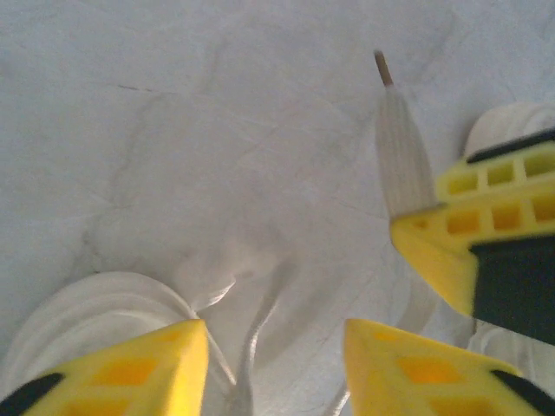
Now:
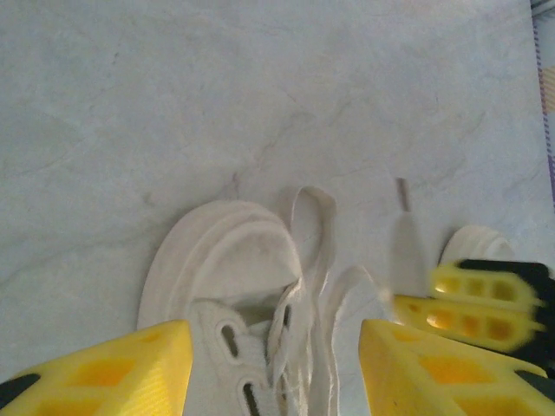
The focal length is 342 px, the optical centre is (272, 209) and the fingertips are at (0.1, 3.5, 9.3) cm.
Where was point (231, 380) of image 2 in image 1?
out of view
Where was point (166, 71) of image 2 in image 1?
out of view
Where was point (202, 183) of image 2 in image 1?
[41, 271]
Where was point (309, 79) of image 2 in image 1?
[144, 45]
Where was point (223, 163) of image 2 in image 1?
[59, 230]
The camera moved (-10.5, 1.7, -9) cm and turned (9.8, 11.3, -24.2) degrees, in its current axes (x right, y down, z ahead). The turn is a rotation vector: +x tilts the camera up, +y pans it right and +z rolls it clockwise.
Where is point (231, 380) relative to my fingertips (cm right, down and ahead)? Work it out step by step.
Match in image 1: out of view, so can't triangulate
Depth ≈ 17.6 cm
Right of the camera = (x − centre x) × depth ÷ focal length = (231 − 272) × 17.6 ÷ 342 = -2.1 cm
Down from the camera = (y − centre y) × depth ÷ focal length = (380 − 209) × 17.6 ÷ 342 = 8.8 cm
From the fingertips = (right, down, depth) − fingertips = (-2.1, 8.8, 17.6) − (0.1, 3.5, 9.3) = (-2.2, 5.3, 8.3) cm
If I closed now, would that point be between the fingertips? no
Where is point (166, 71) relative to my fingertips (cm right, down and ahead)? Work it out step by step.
Match in image 1: out of view, so can't triangulate
Depth ≈ 21.8 cm
Right of the camera ≈ -6.9 cm
Down from the camera ≈ -8.9 cm
From the fingertips = (right, down, depth) − fingertips = (-6.9, -8.9, 21.8) − (0.1, 3.5, 9.3) = (-7.0, -12.4, 12.5) cm
If I closed now, would that point be between the fingertips? no
